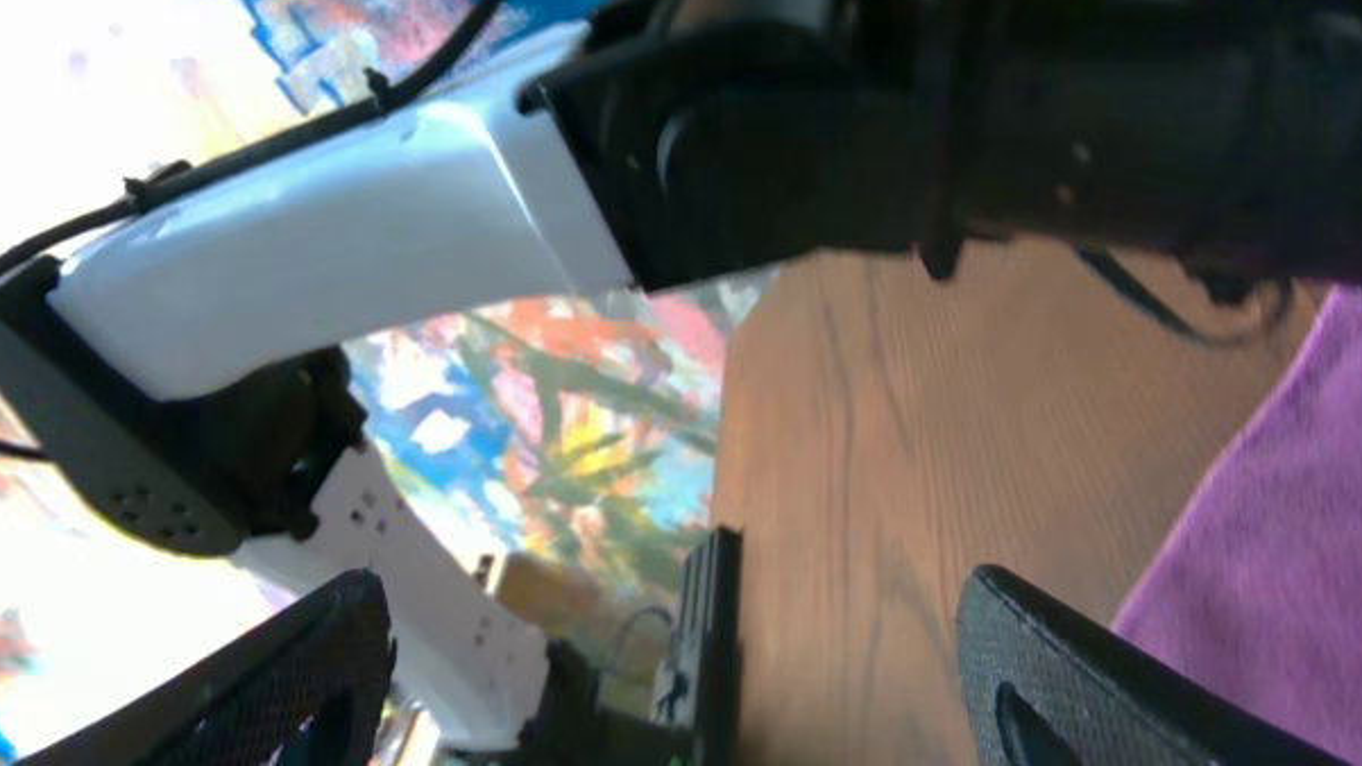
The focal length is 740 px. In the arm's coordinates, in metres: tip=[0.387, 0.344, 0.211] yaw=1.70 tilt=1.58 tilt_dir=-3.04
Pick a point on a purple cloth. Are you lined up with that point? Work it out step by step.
Purple cloth: at (1263, 599)
Going straight down, the gripper lands: below the image
Error right in the image ≈ 0.013 m
Error up in the image ≈ 0.113 m
Image right, in the arm's axes = (cos(yaw), sin(yaw)) = (cos(1.70), sin(1.70)) = (-0.129, 0.992)
Image up, in the arm's axes = (-sin(yaw), cos(yaw)) = (-0.992, -0.129)
Move = error right × image right + error up × image up = 0.013 × (-0.129, 0.992) + 0.113 × (-0.992, -0.129) = (-0.114, -0.002) m
New position = tip + move = (0.387, 0.344) + (-0.114, -0.002) = (0.273, 0.342) m
Distance to move = √((-0.114)² + (-0.002)²) = 0.114 m
Lined up (within 0.02 m)? 0.114 ≥ 0.02, so no
